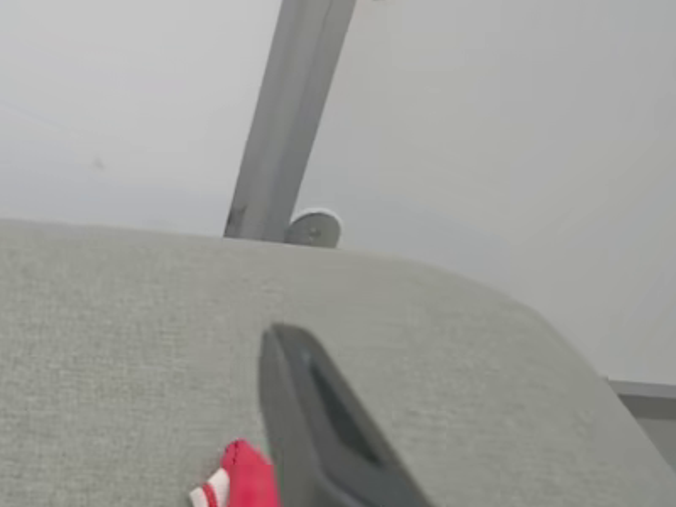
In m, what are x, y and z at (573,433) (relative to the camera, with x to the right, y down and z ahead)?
(0.095, 0.076, 0.412)

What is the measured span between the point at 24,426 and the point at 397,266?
0.841ft

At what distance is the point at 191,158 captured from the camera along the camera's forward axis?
61.0 cm

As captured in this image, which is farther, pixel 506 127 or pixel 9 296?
pixel 506 127

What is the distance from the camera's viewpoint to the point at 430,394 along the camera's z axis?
0.398 meters

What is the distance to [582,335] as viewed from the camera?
0.961 metres

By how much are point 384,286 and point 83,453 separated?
8.53 inches

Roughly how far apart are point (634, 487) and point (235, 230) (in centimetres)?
36.8

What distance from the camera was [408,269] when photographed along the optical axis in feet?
1.635

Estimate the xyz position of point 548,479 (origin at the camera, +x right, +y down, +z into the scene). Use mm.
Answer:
(78, 88, 376)

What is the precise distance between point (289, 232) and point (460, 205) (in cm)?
15.7

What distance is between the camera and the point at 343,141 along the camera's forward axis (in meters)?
0.741

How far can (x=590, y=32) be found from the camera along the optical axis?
76.0 centimetres

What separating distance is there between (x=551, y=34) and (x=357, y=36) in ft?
0.528

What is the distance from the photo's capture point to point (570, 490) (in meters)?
0.376

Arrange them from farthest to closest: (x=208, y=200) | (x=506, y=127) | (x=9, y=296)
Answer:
1. (x=506, y=127)
2. (x=208, y=200)
3. (x=9, y=296)

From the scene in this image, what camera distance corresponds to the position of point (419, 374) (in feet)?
1.344

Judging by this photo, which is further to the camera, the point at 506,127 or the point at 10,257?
the point at 506,127

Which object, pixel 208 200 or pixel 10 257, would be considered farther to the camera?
pixel 208 200

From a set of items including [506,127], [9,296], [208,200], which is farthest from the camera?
[506,127]

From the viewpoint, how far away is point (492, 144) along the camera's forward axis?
0.790 meters

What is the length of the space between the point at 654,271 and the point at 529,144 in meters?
0.216

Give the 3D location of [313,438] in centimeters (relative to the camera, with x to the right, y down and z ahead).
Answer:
(-0.3, 1.9, 8.9)
